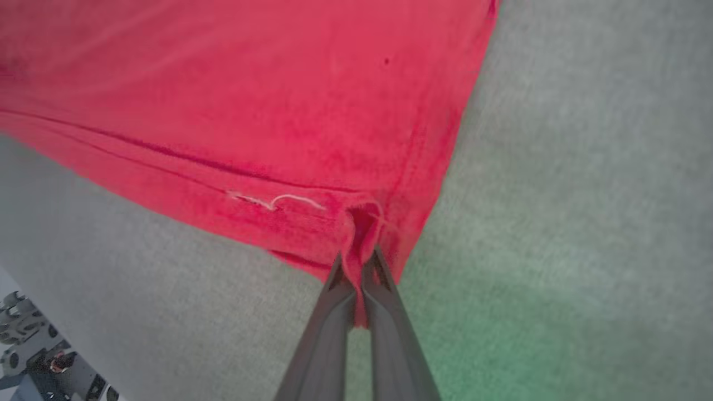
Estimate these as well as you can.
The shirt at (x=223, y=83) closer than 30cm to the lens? Yes
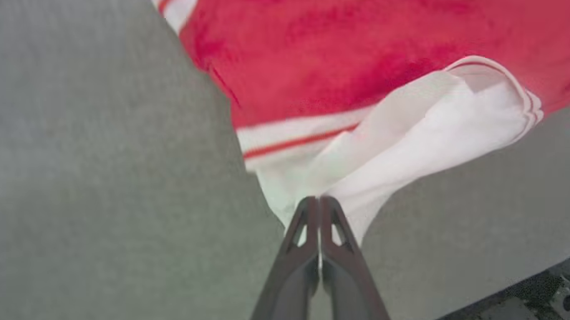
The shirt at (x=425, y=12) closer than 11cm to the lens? No
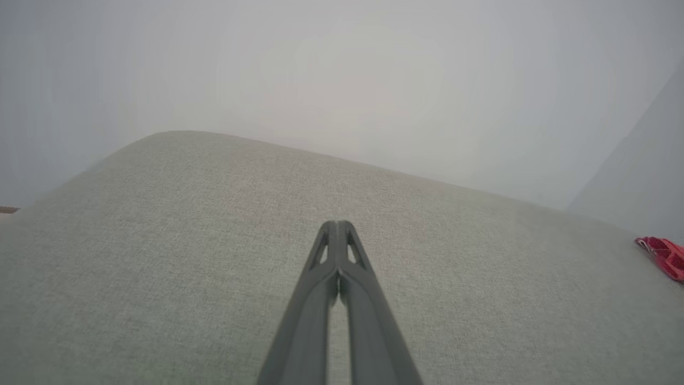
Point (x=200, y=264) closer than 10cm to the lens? No
